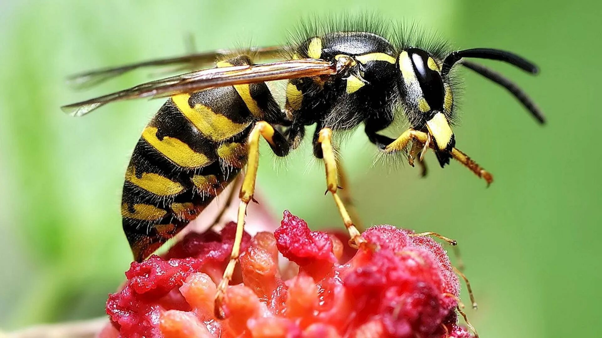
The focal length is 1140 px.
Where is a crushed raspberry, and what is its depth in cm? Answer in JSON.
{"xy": [293, 286], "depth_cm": 3.7}
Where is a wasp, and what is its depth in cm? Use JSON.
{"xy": [250, 114], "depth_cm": 4.3}
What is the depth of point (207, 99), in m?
0.042
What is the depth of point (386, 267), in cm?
3.6
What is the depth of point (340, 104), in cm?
4.4
